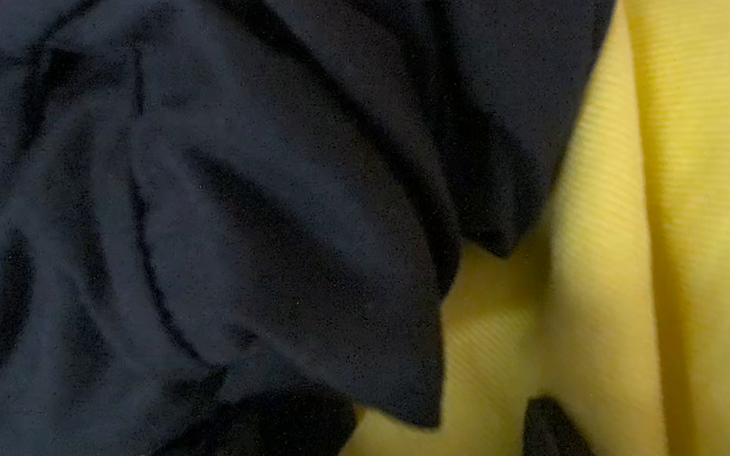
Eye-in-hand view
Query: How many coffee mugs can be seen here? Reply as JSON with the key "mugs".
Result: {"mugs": 0}
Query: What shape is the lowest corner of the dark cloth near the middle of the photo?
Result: It comes to a pointed, roughly triangular tip.
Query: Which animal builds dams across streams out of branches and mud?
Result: Beavers build dams out of branches and mud.
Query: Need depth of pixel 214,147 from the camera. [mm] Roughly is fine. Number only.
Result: 68
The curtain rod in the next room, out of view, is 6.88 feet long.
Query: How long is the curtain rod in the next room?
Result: 6.88 feet
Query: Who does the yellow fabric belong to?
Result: I can't tell from the photo who owns it.
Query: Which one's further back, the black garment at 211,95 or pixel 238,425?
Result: pixel 238,425
